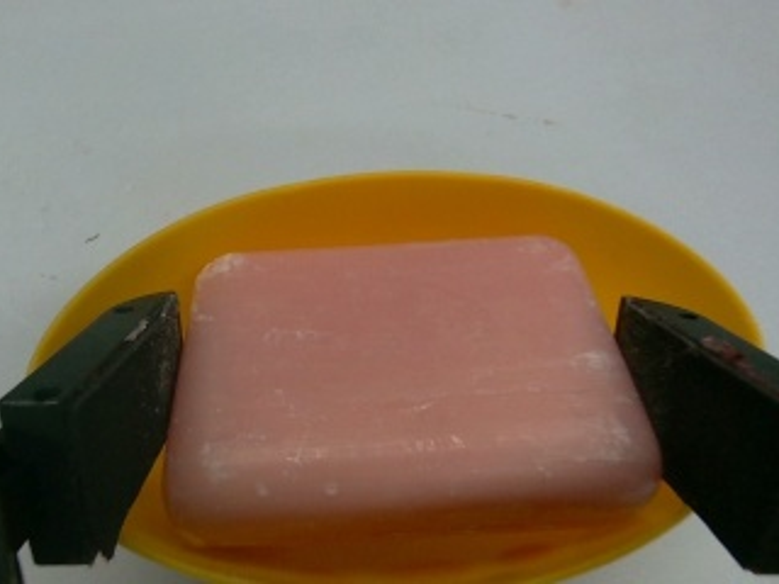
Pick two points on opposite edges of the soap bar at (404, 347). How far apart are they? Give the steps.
Actual span ~ 4.2 cm
Edges: (398, 243), (415, 530)
Span in the image = sqrt((415 - 398)**2 + (530 - 243)**2) = 288 px
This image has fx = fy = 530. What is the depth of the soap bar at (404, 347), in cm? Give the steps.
Distance from the camera = focal length * actual span / span in the image = 530 * 4.2 / 288 = 7.7 cm
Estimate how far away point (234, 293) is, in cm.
8.1
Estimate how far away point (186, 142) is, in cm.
18.1
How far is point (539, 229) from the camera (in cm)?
11.1
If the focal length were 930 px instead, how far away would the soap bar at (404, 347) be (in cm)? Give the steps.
Distance from the camera = focal length * actual span / span in the image = 930 * 4.2 / 288 = 13.6 cm
